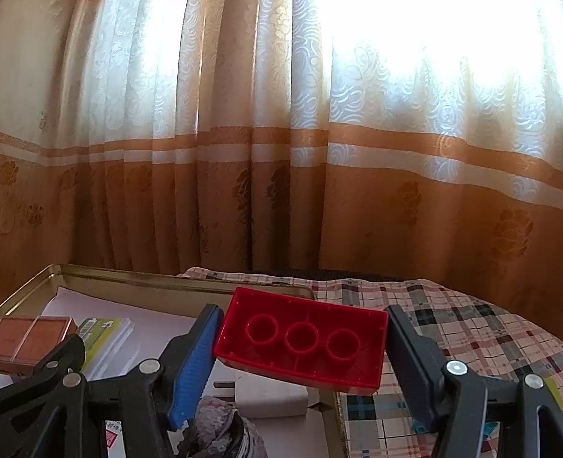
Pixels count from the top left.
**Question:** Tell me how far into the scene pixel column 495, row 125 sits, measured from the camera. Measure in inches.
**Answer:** It's about 13 inches away.

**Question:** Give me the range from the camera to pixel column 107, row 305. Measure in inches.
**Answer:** I'd say 10 inches.

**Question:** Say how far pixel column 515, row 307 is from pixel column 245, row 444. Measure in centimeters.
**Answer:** I'd say 47 centimeters.

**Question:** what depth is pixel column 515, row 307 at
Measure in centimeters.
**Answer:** That's 34 centimeters.

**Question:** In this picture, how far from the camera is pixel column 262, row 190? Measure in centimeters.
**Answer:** 54 centimeters from the camera.

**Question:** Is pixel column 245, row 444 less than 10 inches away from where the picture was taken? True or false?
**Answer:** True

